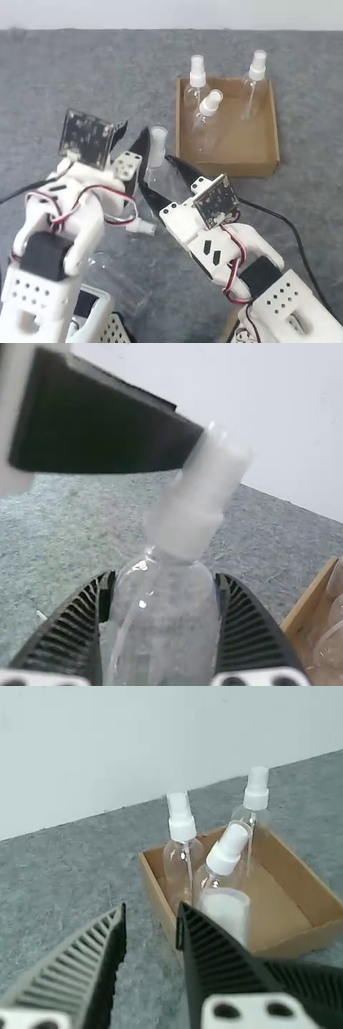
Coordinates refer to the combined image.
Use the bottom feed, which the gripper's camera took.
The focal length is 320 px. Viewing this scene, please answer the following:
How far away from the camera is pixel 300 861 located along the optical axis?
313 millimetres

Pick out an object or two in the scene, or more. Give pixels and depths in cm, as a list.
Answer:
- box (304, 900): 31.9 cm

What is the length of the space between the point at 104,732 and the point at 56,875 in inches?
7.41

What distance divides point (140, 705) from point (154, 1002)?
0.340 metres

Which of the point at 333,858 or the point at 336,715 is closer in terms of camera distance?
the point at 333,858

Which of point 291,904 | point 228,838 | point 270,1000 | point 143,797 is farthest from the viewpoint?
point 143,797

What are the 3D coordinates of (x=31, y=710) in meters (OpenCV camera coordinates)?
(-0.160, -0.167, 0.365)

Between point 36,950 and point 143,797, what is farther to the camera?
point 143,797

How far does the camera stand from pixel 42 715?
1.220 ft

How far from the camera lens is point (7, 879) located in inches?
14.61

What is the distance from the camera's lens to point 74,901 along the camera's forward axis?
345 millimetres

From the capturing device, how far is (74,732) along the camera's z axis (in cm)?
39.4

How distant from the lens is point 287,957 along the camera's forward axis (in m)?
0.279

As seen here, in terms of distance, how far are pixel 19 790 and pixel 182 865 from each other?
0.254 metres

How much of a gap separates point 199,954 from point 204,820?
352 mm

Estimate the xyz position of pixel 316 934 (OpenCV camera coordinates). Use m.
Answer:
(0.119, 0.064, 0.270)

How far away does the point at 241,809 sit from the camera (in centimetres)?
31.1

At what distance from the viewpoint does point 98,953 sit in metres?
0.096
